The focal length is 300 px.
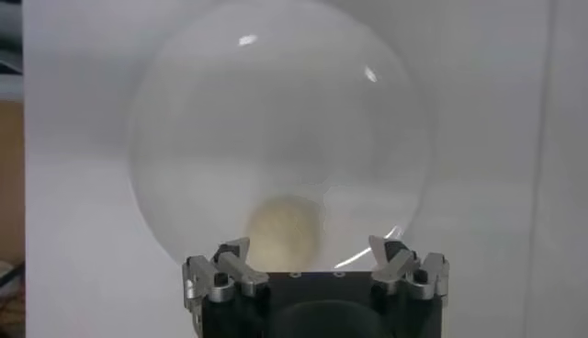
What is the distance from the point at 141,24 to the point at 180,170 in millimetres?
154

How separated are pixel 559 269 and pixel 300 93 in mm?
388

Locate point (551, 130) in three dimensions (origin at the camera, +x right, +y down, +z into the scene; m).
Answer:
(0.325, -0.056, 0.382)

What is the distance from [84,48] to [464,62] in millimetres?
423

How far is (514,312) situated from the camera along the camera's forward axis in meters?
0.404

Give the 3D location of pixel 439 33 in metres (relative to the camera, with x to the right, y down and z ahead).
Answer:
(0.170, -0.168, 0.357)

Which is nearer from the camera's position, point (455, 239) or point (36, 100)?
point (36, 100)

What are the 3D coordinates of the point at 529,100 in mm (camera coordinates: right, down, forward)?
(298, -94, 383)

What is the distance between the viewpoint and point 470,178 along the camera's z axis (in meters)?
0.377

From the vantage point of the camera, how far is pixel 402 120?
0.353 m

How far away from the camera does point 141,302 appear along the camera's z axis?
0.327 meters

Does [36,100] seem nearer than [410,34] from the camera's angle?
Yes

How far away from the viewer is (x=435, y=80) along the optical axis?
36.0cm

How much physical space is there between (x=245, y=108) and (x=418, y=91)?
0.203 metres

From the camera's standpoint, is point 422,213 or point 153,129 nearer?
point 153,129

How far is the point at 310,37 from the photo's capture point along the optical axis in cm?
32.9

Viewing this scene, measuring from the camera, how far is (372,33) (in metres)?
0.343

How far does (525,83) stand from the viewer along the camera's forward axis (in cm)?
38.0

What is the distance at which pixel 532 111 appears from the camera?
0.385 metres

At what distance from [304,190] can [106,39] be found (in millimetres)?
259

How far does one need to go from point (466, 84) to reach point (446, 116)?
0.157 feet
